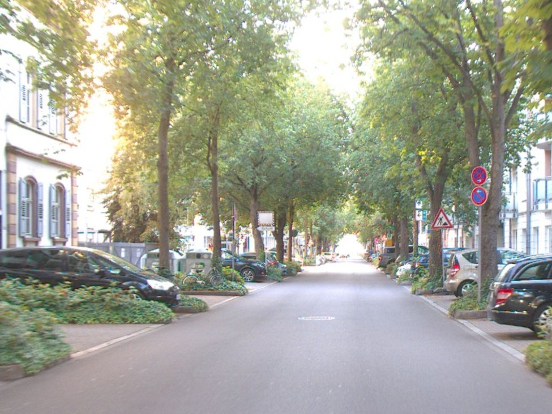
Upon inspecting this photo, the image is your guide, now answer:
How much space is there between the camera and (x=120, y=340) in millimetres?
16912

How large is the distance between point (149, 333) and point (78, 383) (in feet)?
22.9

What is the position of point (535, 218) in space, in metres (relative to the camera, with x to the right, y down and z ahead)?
(12.96, 0.52, 44.79)

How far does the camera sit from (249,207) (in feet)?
183

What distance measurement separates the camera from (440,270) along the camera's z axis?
33684 millimetres

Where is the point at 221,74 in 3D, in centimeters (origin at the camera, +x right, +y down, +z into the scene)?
(-156, -369, 2728)

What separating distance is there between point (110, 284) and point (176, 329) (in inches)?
128

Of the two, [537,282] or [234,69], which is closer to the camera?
[537,282]

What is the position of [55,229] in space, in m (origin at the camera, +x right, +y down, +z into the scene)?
(-7.86, 0.80, 33.93)

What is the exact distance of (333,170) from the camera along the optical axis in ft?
169

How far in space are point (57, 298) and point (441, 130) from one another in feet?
55.0

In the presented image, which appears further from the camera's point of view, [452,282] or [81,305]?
[452,282]

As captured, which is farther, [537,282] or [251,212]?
[251,212]

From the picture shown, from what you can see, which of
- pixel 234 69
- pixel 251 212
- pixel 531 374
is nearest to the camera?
pixel 531 374

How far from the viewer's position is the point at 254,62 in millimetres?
22552

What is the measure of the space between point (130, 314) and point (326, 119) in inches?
1305

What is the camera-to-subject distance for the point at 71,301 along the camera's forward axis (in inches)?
808

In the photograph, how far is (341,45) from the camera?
20734mm

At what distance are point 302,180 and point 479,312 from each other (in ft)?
130

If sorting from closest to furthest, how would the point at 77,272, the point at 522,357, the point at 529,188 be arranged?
the point at 522,357
the point at 77,272
the point at 529,188

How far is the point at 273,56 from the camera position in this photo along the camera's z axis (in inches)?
893

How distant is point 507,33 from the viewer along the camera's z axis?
12.5m

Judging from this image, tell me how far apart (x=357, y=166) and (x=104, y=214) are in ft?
104
